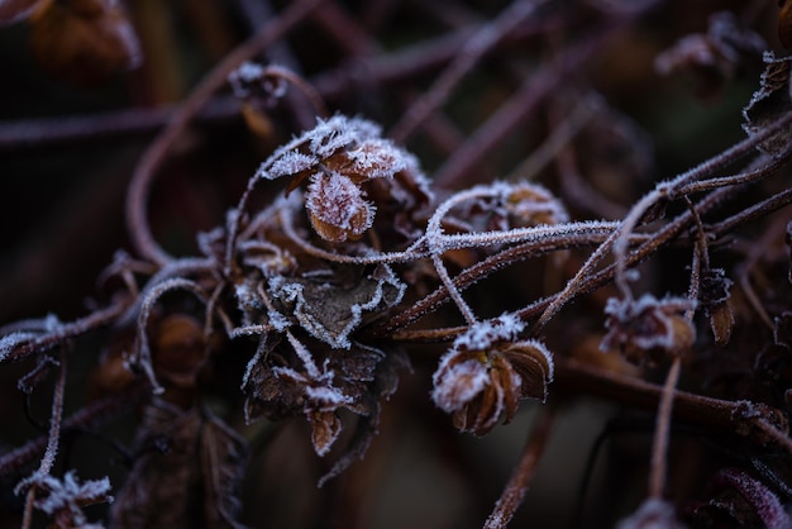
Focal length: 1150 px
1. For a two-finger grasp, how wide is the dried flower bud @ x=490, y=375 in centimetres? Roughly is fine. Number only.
2
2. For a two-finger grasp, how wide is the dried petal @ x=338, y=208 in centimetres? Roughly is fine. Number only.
1
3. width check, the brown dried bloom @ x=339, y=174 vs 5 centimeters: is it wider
no
